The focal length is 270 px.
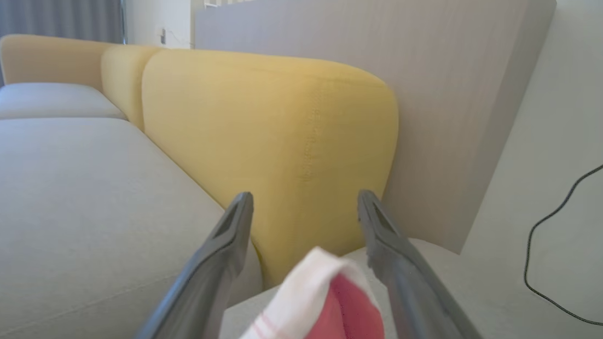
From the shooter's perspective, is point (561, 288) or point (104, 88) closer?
point (561, 288)

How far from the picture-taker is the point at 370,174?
574 mm

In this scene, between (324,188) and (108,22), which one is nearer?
(324,188)

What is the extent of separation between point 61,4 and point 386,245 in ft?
11.934

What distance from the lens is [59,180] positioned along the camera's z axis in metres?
0.561

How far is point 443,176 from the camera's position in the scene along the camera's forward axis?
0.580 meters

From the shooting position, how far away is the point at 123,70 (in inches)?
54.70

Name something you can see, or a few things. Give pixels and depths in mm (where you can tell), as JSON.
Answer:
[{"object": "garment", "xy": [336, 311]}, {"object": "wall panel", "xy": [445, 77], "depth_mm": 553}, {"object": "cable", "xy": [562, 204]}]

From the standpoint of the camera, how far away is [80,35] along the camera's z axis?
8.485 ft

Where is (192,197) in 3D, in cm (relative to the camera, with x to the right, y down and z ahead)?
(-25.1, 6.5, 61.4)

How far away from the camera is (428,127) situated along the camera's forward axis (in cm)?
59.0

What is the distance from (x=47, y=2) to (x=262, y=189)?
10.844ft

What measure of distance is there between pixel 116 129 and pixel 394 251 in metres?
1.191

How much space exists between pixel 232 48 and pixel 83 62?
62.18 inches

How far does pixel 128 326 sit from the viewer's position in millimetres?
355

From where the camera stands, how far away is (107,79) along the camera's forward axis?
1837 millimetres

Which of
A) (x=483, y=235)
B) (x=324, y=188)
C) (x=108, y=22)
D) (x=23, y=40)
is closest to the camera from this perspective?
(x=324, y=188)

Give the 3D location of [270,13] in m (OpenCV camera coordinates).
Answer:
(-0.110, -0.559, 0.965)
